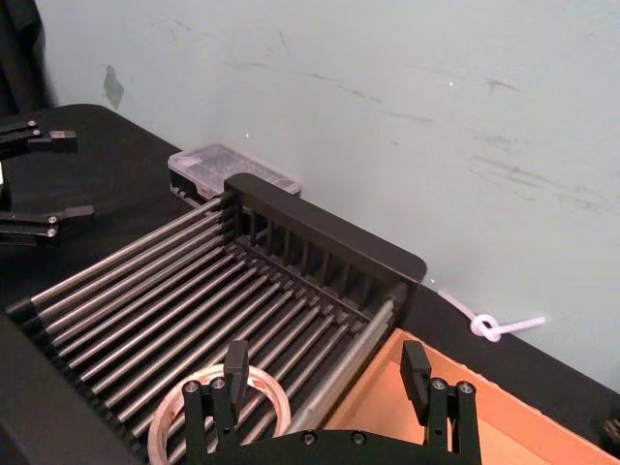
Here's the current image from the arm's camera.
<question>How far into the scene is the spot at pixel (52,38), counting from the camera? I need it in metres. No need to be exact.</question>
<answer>Maybe 0.76 metres.</answer>
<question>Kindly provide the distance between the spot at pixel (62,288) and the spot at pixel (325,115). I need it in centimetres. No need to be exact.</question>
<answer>It's about 29 centimetres.</answer>
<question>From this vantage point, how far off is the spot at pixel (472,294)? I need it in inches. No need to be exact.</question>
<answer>Somewhere near 15 inches.</answer>
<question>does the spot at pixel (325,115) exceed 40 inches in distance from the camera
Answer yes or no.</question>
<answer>No</answer>
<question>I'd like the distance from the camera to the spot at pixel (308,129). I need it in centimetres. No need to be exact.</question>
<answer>Around 44 centimetres.</answer>
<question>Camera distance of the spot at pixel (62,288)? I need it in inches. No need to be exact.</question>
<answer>It's about 11 inches away.</answer>
